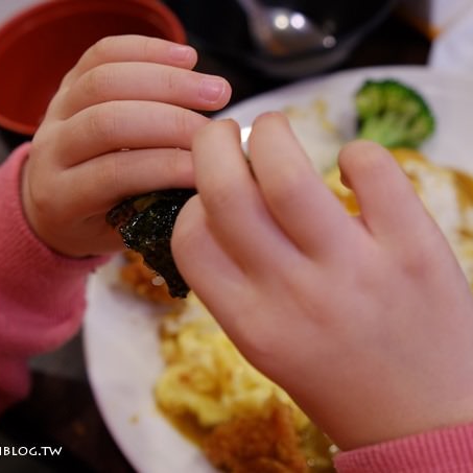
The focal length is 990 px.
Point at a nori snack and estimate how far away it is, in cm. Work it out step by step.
Position in the image: (152, 231)
Edges: (141, 195), (174, 297)
Size in the image = sqrt((174 - 141)**2 + (297 - 195)**2) = 107 px
Actual size ~ 2.5 cm
Depth = focal length * actual size / size in the image = 990 * 2.5 / 107 = 23.1 cm
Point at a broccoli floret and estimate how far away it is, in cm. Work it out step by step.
Position in the image: (393, 114)
Edges: (356, 95), (431, 134)
Size in the image = sqrt((431 - 356)**2 + (134 - 95)**2) = 85 px
Actual size ~ 3.5 cm
Depth = focal length * actual size / size in the image = 990 * 3.5 / 85 = 40.8 cm
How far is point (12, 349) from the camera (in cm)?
33.5
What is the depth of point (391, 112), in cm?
40.9
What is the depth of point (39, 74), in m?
0.298
